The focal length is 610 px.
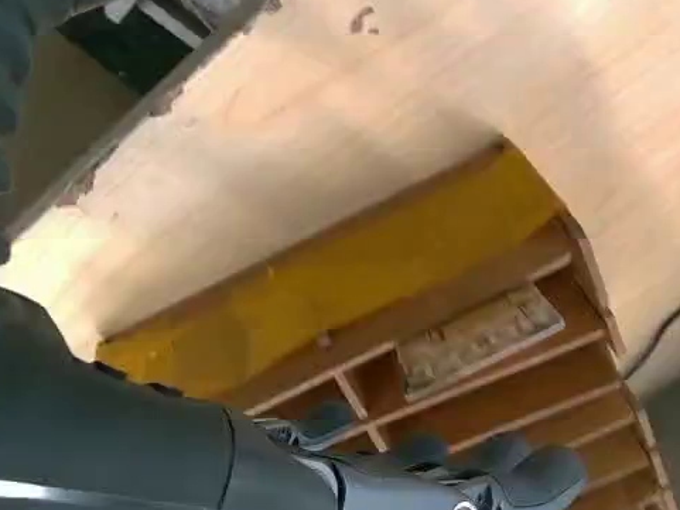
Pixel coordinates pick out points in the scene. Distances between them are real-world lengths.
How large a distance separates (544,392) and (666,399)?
0.268 m

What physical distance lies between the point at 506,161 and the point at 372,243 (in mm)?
69

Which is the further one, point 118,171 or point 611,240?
point 611,240

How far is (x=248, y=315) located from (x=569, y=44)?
175mm

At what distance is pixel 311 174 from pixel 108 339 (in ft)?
0.415

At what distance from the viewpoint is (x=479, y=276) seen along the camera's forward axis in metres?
0.236

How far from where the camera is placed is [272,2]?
213mm

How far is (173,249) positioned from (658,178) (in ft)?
0.783

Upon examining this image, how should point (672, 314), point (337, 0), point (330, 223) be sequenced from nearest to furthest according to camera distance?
point (337, 0) → point (330, 223) → point (672, 314)

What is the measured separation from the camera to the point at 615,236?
12.69 inches

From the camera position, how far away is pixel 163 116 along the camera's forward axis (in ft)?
0.765

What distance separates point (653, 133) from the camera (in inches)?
10.96

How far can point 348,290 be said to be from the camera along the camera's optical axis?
25.9cm

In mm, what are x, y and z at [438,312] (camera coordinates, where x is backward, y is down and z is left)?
(-234, 23, -39)

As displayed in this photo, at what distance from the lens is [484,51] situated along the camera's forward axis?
236 millimetres

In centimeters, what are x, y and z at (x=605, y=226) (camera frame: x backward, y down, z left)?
(-31.7, -1.6, -14.4)

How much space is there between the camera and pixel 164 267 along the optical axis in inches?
11.02

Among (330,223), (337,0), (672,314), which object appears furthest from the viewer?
(672,314)

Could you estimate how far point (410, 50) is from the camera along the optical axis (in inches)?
9.10

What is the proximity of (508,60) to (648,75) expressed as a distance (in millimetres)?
70

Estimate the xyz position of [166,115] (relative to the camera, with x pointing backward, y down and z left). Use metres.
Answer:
(-0.233, -0.050, 0.061)

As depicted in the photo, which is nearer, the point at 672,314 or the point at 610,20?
the point at 610,20

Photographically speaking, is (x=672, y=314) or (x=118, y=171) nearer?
(x=118, y=171)
